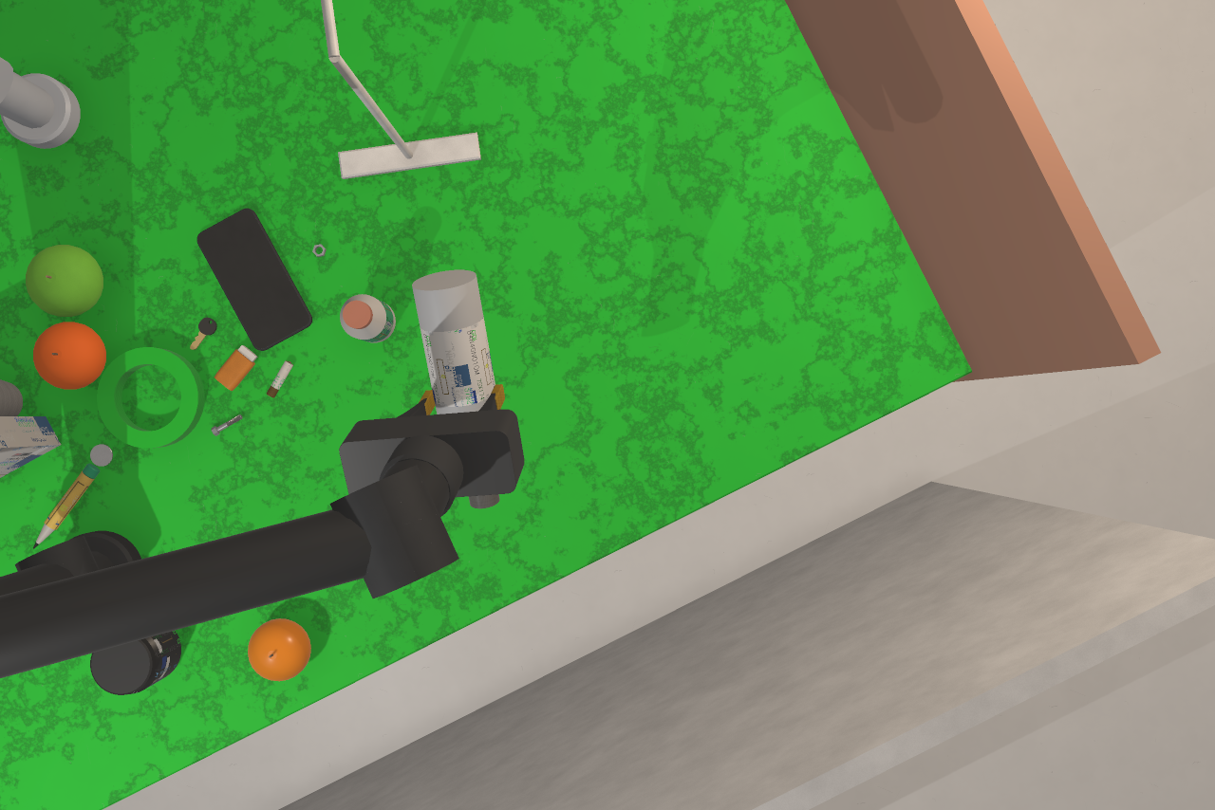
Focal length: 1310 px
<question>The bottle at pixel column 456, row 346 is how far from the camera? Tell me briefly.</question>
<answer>4.0 ft or so.</answer>
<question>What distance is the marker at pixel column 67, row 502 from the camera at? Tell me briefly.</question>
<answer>Estimated at 4.9 ft.</answer>
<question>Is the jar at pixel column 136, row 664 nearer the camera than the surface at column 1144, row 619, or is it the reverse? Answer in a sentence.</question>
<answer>The surface at column 1144, row 619 is nearer the lens.</answer>
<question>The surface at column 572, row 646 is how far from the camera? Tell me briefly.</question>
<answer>Around 6.9 ft.</answer>
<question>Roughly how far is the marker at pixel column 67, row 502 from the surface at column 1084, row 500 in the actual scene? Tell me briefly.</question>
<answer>~5.0 ft</answer>
